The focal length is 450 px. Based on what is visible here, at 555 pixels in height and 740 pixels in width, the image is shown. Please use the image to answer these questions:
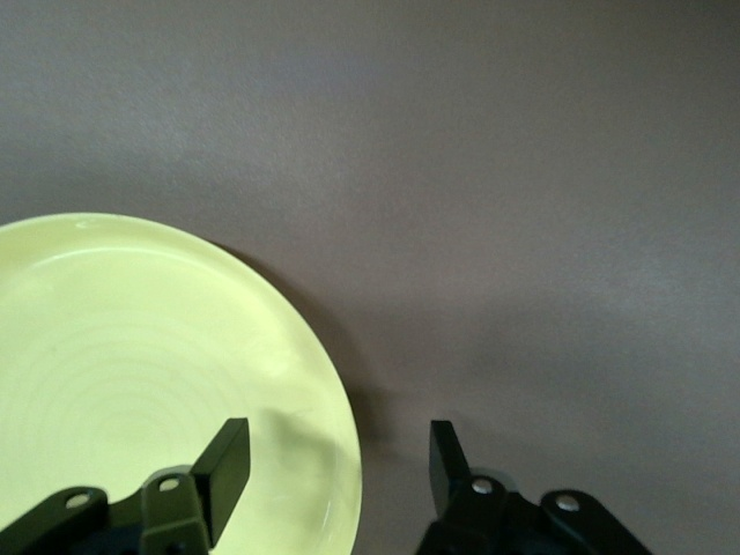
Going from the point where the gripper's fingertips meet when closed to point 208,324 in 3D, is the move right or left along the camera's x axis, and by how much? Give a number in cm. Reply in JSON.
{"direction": "left", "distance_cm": 5.0}

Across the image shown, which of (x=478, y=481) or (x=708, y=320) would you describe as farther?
(x=708, y=320)

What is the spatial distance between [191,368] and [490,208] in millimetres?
126

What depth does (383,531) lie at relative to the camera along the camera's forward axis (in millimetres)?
175

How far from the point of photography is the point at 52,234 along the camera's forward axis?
0.513 ft

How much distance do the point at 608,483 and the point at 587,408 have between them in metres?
0.03

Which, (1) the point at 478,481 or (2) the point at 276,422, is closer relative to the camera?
(1) the point at 478,481

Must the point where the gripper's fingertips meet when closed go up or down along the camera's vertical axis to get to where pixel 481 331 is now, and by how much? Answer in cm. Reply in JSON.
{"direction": "up", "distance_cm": 4.0}

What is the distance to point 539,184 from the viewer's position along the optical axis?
0.543 ft

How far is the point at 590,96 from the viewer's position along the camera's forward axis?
163 mm

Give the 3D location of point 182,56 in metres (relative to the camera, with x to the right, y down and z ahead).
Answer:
(-0.070, -0.082, 0.163)

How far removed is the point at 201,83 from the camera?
6.46 inches

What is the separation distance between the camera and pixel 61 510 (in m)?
0.10

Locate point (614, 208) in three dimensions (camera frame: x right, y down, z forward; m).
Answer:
(0.090, -0.026, 0.166)

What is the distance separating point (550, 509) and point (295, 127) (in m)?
0.14

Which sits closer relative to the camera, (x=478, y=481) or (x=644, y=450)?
(x=478, y=481)

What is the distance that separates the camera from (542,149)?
0.540 feet

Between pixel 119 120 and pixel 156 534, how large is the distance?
5.64 inches

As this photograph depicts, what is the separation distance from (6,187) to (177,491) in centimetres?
13.8

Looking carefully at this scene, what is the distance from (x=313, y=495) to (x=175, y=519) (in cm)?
7.4

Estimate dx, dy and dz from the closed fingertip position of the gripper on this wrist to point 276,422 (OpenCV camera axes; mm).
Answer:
(-25, -6, 2)

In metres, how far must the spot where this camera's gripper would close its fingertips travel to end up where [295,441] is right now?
0.02

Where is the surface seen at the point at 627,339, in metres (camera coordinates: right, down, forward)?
(0.097, 0.023, 0.169)

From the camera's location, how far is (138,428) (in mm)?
169

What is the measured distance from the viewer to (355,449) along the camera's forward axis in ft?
0.52
